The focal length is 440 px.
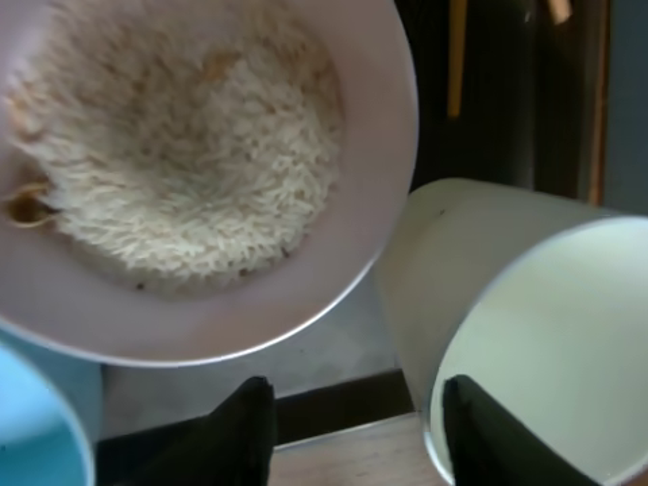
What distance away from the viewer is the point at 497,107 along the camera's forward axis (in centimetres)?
15.2

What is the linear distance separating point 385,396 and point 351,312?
0.146 feet

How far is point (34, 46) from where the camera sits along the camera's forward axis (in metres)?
0.129

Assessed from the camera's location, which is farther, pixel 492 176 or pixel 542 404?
pixel 492 176

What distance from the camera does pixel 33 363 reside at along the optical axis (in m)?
0.114

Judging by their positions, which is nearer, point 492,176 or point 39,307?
point 39,307

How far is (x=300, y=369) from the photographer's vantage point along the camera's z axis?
0.182 m

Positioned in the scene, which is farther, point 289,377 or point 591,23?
point 289,377

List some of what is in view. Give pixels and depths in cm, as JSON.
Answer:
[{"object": "white cup", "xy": [566, 353], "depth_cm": 12.9}]

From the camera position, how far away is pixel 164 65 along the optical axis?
5.06 inches

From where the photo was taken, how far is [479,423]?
68mm

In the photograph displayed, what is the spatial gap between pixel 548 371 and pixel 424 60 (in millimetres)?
108

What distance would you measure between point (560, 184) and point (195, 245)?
0.134 meters

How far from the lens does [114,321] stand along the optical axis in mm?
124

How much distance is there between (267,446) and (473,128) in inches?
4.81

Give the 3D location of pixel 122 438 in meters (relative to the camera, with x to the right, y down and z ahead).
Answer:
(-0.081, 0.079, 0.182)

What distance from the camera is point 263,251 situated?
0.462ft

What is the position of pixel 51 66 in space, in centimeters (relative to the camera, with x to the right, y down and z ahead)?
(-7.7, -5.0, 12.8)
